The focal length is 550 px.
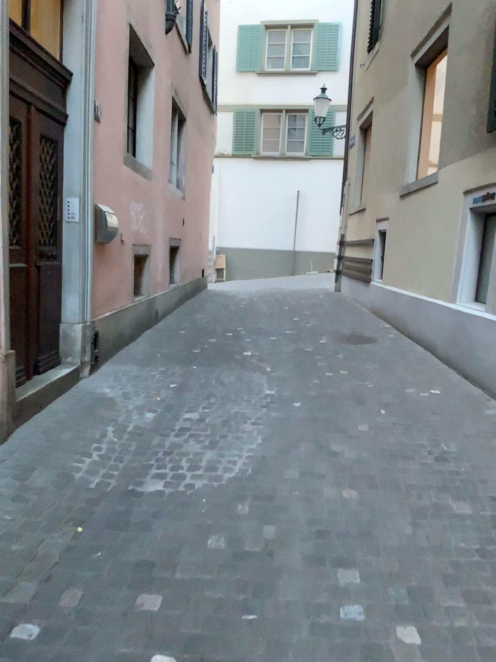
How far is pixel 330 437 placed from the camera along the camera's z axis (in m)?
3.69

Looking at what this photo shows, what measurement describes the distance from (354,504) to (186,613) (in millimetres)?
1113

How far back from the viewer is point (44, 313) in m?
3.98

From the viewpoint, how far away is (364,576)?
2.24 m

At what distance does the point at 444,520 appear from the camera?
268 centimetres

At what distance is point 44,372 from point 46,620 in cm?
224

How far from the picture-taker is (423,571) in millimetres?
2277

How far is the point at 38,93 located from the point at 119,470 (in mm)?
2585

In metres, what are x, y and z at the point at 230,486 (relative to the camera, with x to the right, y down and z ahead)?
(-0.09, 0.87, 2.98)

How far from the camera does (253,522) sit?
2.62m

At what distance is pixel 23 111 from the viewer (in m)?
3.47

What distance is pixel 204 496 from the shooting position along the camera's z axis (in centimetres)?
286

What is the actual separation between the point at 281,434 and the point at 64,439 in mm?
1394

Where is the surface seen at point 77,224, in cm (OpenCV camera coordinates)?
(-141, -82, 461)

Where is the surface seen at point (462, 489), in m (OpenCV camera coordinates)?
(1.18, 0.90, 3.02)

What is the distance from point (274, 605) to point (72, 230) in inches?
135

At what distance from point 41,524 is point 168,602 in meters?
0.80

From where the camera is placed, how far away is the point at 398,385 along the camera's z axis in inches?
195
